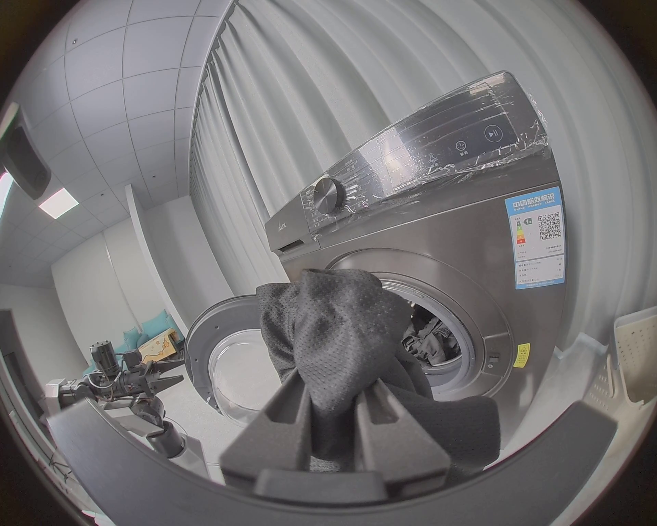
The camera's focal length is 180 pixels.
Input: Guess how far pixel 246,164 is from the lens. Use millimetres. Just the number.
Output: 1180
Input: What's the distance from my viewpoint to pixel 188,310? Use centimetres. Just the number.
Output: 306.7
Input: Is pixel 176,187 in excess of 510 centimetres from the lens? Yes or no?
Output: No.
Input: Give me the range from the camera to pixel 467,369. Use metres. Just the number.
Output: 0.241
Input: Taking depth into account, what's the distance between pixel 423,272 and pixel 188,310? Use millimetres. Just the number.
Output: 4302
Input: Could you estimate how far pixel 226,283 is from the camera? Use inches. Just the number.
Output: 143.8
